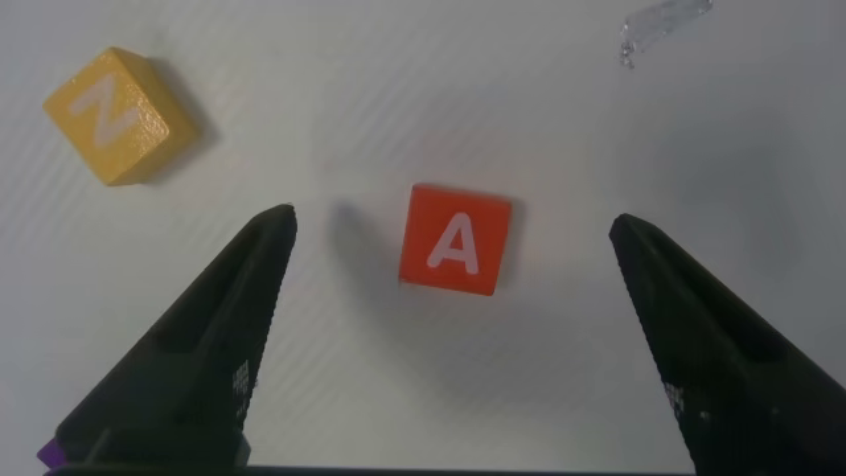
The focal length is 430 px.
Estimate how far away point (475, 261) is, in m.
0.130
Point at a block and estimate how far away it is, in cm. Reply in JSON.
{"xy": [122, 119], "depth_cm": 12.5}
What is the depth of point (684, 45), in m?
0.130
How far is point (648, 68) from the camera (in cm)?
13.1
